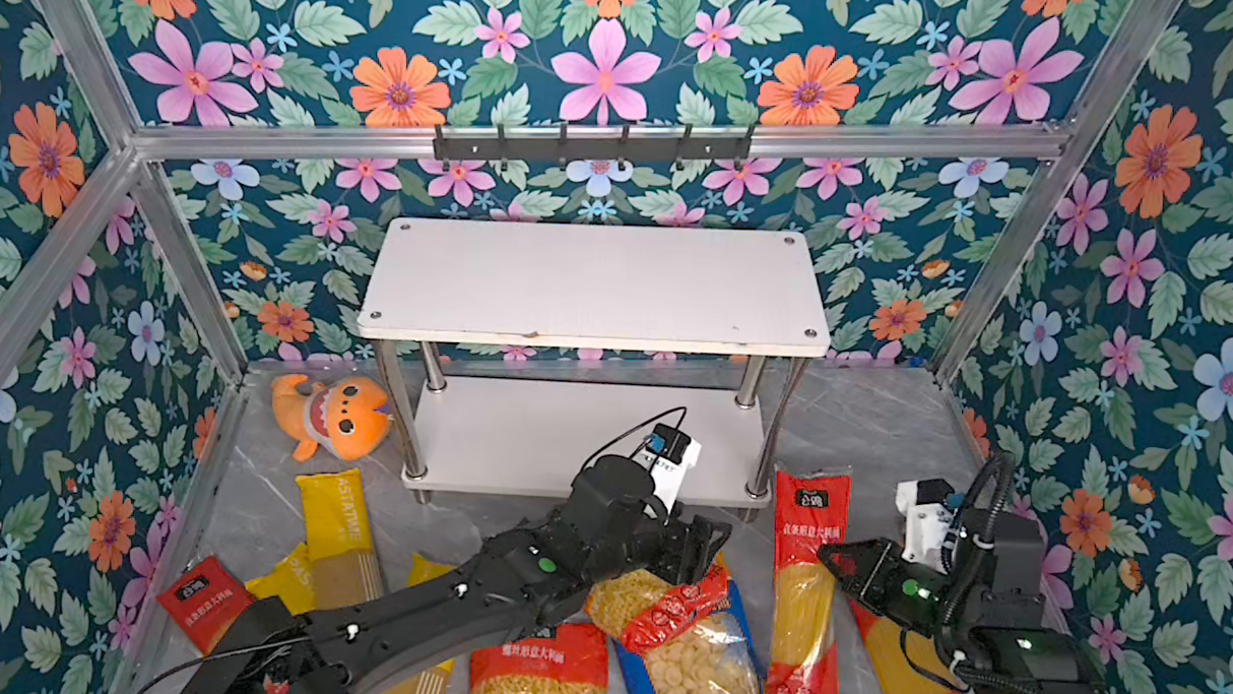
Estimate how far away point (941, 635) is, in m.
0.627
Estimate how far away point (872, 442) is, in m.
1.134
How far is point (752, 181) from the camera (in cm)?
102.0
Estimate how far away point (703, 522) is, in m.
0.721
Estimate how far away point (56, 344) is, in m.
0.852
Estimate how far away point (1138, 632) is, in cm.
87.9
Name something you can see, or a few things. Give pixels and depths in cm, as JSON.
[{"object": "orange plush toy", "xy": [350, 417], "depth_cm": 105.8}, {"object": "black hook rail", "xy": [496, 148], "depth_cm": 93.7}]
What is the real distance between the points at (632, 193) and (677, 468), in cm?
48.1
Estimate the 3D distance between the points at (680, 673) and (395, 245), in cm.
61.3
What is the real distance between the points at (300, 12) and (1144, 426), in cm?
108.0
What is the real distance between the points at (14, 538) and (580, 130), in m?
0.799
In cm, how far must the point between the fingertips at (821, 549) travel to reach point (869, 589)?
10.9
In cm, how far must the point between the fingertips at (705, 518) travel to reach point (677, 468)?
11.3
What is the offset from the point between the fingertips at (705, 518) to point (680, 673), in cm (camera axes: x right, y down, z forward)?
-1.7, 18.6, 5.6
